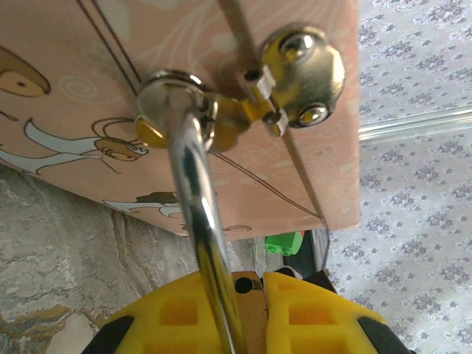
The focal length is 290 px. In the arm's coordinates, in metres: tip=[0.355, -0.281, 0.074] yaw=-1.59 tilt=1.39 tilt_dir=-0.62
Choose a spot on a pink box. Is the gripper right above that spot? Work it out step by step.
Pink box: at (67, 66)
Going straight down, the gripper lands at: (102, 292)
Error right in the picture ≈ -0.073 m
Error up in the picture ≈ 0.022 m
Picture right, in the arm's axes = (cos(yaw), sin(yaw)) = (cos(-1.59), sin(-1.59)) = (-0.019, -1.000)
Picture up, in the arm's axes = (-sin(yaw), cos(yaw)) = (1.000, -0.019)
Move = error right * picture right + error up * picture up = -0.073 * (-0.019, -1.000) + 0.022 * (1.000, -0.019) = (0.023, 0.073) m
Goal = tip + move = (0.355, -0.281) + (0.023, 0.073) = (0.378, -0.208) m
Distance to move = sqrt(0.023^2 + 0.073^2) = 0.077 m
Lined up (within 0.02 m)? 0.077 >= 0.02, so no
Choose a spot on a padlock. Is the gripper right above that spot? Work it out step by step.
Padlock: at (302, 74)
Going straight down, the gripper lands at: (102, 292)
Error right in the picture ≈ -0.060 m, ignoring height (the point only appears right of the landing spot because of the viewpoint)
Error up in the picture ≈ 0.022 m
Picture right, in the arm's axes = (cos(yaw), sin(yaw)) = (cos(-1.59), sin(-1.59)) = (-0.019, -1.000)
Picture up, in the arm's axes = (-sin(yaw), cos(yaw)) = (1.000, -0.019)
Move = error right * picture right + error up * picture up = -0.060 * (-0.019, -1.000) + 0.022 * (1.000, -0.019) = (0.023, 0.060) m
Goal = tip + move = (0.355, -0.281) + (0.023, 0.060) = (0.378, -0.221) m
Distance to move = sqrt(0.023^2 + 0.060^2) = 0.064 m
Lined up (within 0.02 m)? 0.064 >= 0.02, so no
